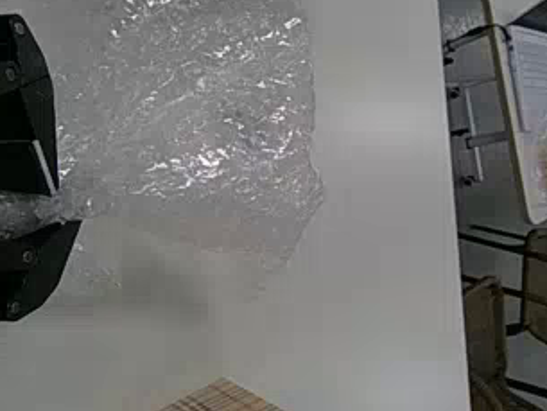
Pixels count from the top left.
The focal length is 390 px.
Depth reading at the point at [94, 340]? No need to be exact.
Roughly 9 inches

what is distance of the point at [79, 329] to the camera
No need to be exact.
Roughly 9 inches

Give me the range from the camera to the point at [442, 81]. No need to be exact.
Roughly 20 inches

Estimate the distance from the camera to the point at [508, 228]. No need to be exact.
Roughly 93 inches

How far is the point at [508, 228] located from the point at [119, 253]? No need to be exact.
Roughly 102 inches

